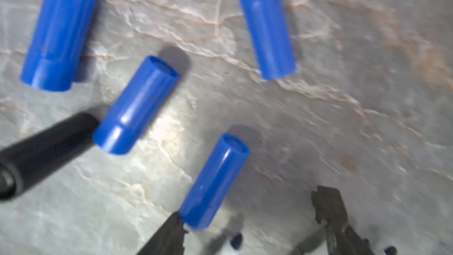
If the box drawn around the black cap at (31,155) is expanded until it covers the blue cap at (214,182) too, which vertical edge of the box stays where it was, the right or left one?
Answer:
left
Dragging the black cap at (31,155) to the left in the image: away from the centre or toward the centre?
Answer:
away from the centre
